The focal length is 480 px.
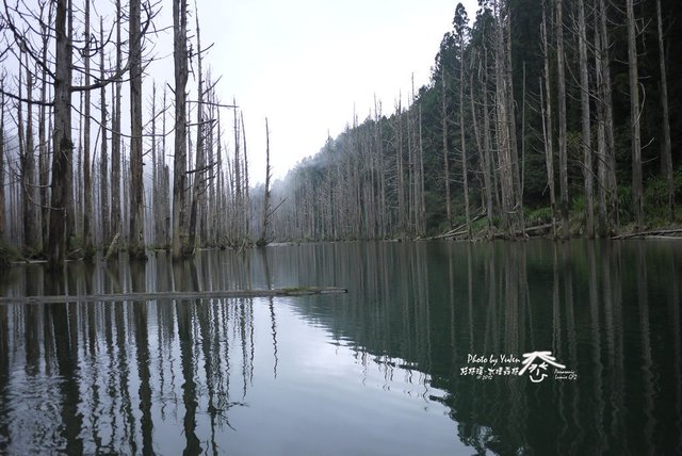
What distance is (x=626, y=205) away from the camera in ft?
57.9

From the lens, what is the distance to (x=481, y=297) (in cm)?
540

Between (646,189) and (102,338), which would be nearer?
(102,338)

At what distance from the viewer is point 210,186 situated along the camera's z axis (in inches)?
1265

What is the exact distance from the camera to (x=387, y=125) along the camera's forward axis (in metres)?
56.3

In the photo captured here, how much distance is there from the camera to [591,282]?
6062 mm

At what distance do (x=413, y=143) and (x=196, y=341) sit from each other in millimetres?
35913

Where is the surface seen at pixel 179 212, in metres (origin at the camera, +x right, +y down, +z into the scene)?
(-4.65, -0.45, 13.97)

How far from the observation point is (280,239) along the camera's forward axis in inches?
3083

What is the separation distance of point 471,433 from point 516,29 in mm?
36665

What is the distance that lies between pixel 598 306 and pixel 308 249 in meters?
24.3

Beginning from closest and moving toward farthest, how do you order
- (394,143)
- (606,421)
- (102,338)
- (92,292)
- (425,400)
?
(606,421), (425,400), (102,338), (92,292), (394,143)

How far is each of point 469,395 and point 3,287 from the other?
28.4 feet

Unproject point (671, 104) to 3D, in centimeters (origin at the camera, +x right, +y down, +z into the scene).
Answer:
(1248, -464, 1830)

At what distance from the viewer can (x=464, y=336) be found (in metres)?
3.56

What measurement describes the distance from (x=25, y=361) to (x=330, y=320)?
7.81ft

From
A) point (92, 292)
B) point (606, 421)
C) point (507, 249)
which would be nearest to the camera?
point (606, 421)

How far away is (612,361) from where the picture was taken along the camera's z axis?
2.76 metres

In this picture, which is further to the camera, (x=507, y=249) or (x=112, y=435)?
(x=507, y=249)

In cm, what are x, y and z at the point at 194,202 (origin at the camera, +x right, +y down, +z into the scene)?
(-596, -102, 1972)

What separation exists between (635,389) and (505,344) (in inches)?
39.8

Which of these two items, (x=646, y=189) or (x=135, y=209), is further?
(x=646, y=189)

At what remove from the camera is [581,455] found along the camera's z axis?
5.48 feet
